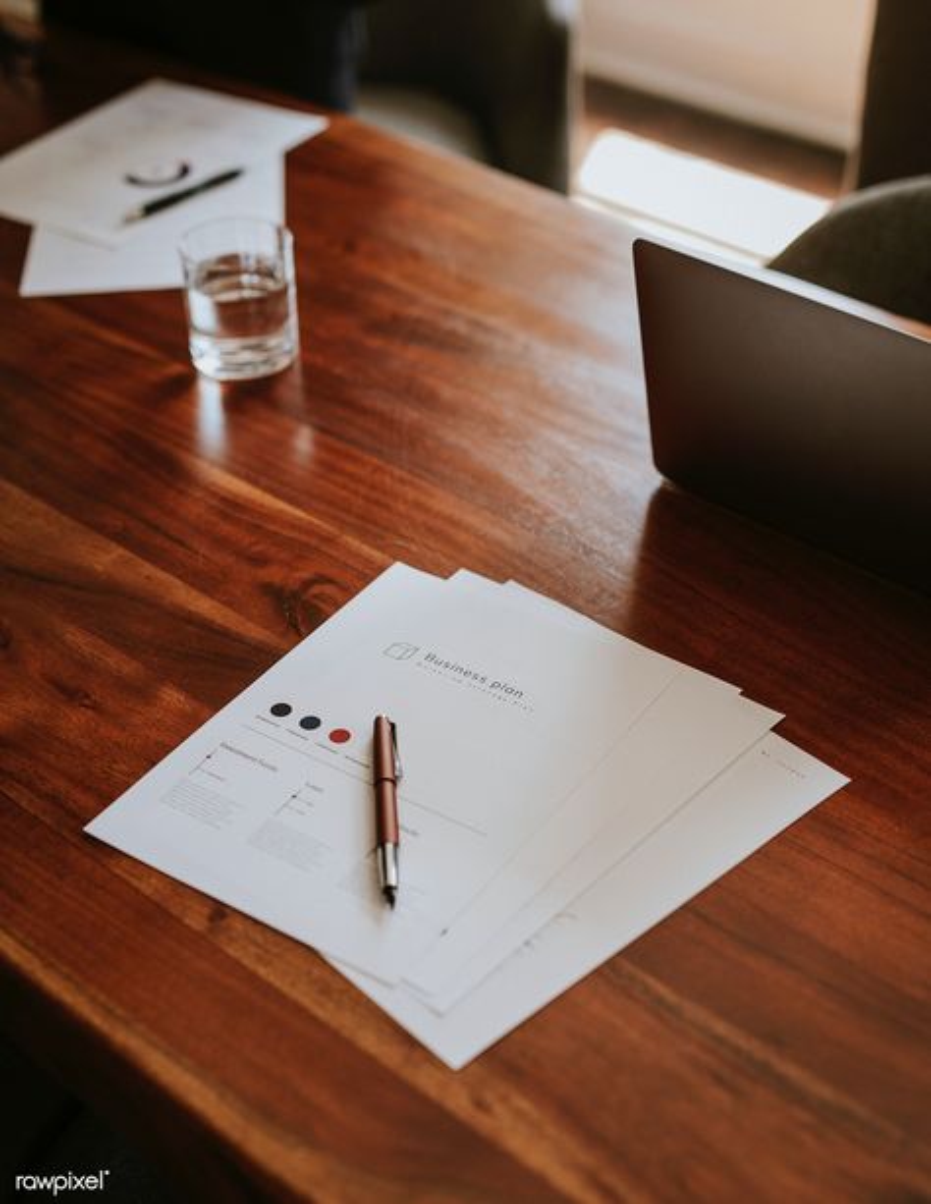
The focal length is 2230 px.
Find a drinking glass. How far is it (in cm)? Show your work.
Location: (240, 297)
Edge pixels: (234, 218), (244, 380)
Size in the image = √((244 − 234)² + (380 − 218)²) = 162 px
Physical size ≈ 11.2 cm
Distance from the camera = focal length × physical size / size in the image = 2230 × 11.2 / 162 = 154.2 cm
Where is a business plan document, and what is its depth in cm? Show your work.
Location: (452, 755)
Edge pixels: (158, 867), (658, 655)
Size in the image = √((658 − 158)² + (867 − 655)²) = 543 px
Physical size ≈ 29.7 cm
Distance from the camera = focal length × physical size / size in the image = 2230 × 29.7 / 543 = 122.0 cm
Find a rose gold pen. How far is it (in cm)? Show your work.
Location: (385, 804)
Edge pixels: (383, 715), (391, 904)
Size in the image = √((391 − 383)² + (904 − 715)²) = 189 px
Physical size ≈ 10.0 cm
Distance from the camera = focal length × physical size / size in the image = 2230 × 10.0 / 189 = 118.0 cm
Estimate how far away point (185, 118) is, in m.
1.90
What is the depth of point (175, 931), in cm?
113.3
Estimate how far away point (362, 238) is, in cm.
170.7
